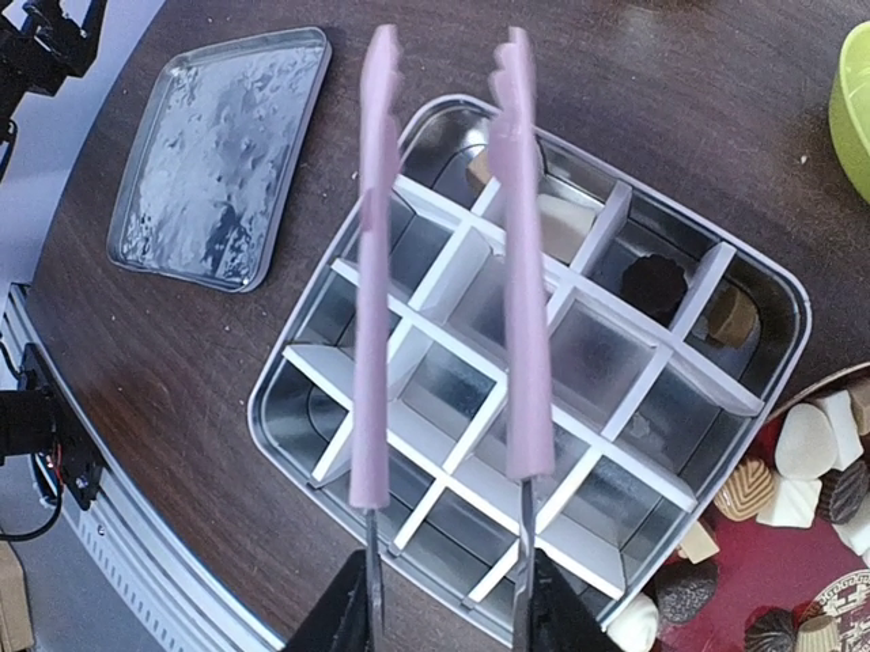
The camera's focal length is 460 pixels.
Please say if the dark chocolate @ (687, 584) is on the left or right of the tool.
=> right
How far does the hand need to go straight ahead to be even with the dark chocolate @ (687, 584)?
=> 43 millimeters
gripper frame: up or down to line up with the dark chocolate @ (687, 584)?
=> down
